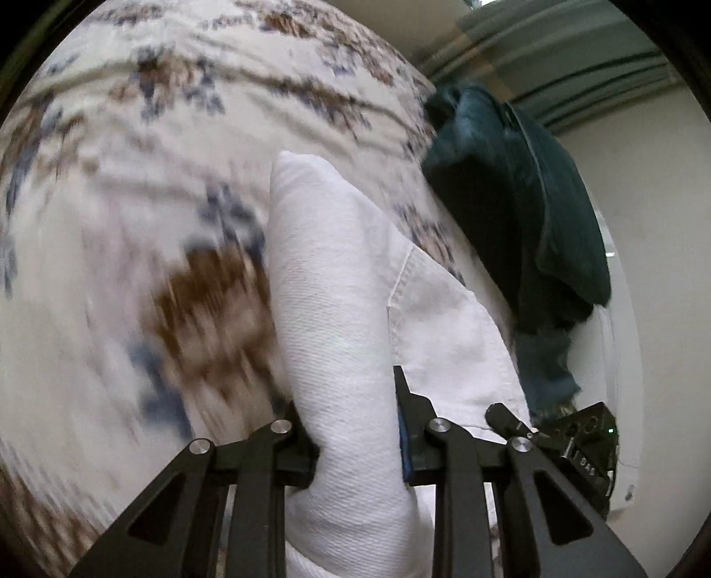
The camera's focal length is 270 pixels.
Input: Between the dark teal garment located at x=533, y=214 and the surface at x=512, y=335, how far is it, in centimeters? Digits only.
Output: 38.4
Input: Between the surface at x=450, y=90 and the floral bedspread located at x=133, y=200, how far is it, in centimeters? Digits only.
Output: 99.5
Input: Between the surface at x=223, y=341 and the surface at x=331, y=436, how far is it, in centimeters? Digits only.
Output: 24.0
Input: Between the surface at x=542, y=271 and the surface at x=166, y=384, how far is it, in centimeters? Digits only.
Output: 79.9
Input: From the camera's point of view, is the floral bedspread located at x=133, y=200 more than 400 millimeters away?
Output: No
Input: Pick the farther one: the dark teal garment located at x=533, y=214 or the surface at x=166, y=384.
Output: dark teal garment located at x=533, y=214
